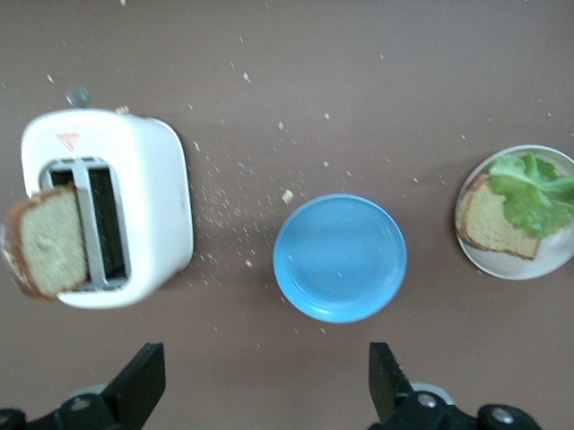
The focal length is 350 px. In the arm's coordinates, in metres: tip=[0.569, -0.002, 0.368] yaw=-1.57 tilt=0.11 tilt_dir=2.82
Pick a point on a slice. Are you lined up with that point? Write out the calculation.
Slice: pixel (40, 233)
Going straight down, the gripper lands at: (291, 214)
Offset right in the image ~ -0.235 m
Offset up in the image ~ 0.020 m, ignoring height (the point only appears below the landing spot because of the viewpoint)
Image right, in the arm's axes = (cos(yaw), sin(yaw)) = (cos(-1.57), sin(-1.57)) = (0.001, -1.000)
Image up, in the arm's axes = (-sin(yaw), cos(yaw)) = (1.000, 0.001)
Move = offset right * image right + offset up * image up = -0.235 * (0.001, -1.000) + 0.020 * (1.000, 0.001) = (0.020, 0.235) m
Goal = tip + move = (0.569, -0.002) + (0.020, 0.235) = (0.589, 0.233) m
Distance to move = sqrt(0.020**2 + 0.235**2) = 0.236 m
Lined up (within 0.02 m)? 0.236 >= 0.02, so no
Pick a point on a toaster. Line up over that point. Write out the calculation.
Toaster: pixel (124, 160)
Going straight down, the gripper lands at: (291, 214)
Offset right in the image ~ -0.171 m
Offset up in the image ~ 0.086 m
Image right, in the arm's axes = (cos(yaw), sin(yaw)) = (cos(-1.57), sin(-1.57)) = (0.001, -1.000)
Image up, in the arm's axes = (-sin(yaw), cos(yaw)) = (1.000, 0.001)
Move = offset right * image right + offset up * image up = -0.171 * (0.001, -1.000) + 0.086 * (1.000, 0.001) = (0.086, 0.171) m
Goal = tip + move = (0.569, -0.002) + (0.086, 0.171) = (0.655, 0.169) m
Distance to move = sqrt(0.086**2 + 0.171**2) = 0.191 m
Already lined up (within 0.02 m)? 0.191 >= 0.02, so no
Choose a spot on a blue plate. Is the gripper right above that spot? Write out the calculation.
Blue plate: pixel (339, 253)
Going straight down, the gripper lands at: (291, 214)
Offset right in the image ~ 0.072 m
Offset up in the image ~ -0.064 m
Image right, in the arm's axes = (cos(yaw), sin(yaw)) = (cos(-1.57), sin(-1.57)) = (0.001, -1.000)
Image up, in the arm's axes = (-sin(yaw), cos(yaw)) = (1.000, 0.001)
Move = offset right * image right + offset up * image up = 0.072 * (0.001, -1.000) + (-0.064) * (1.000, 0.001) = (-0.064, -0.072) m
Goal = tip + move = (0.569, -0.002) + (-0.064, -0.072) = (0.505, -0.074) m
Distance to move = sqrt((-0.064)**2 + (-0.072)**2) = 0.096 m
Lined up (within 0.02 m)? 0.096 >= 0.02, so no
